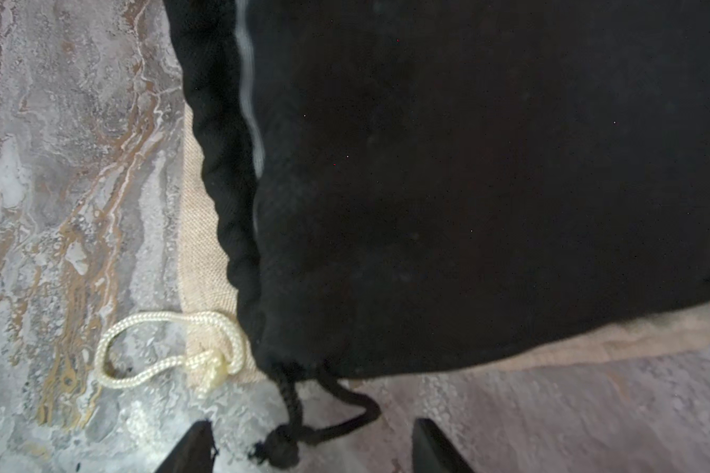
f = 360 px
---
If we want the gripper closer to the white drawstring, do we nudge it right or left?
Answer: Left.
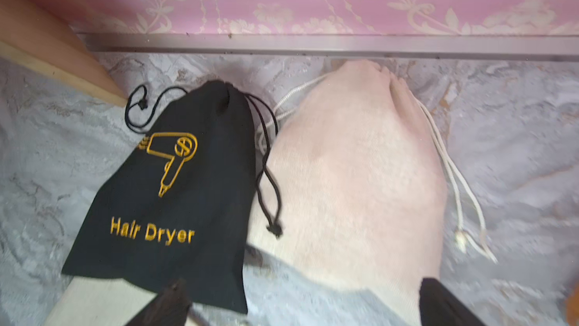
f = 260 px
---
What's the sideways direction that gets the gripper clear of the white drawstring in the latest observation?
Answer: Left.
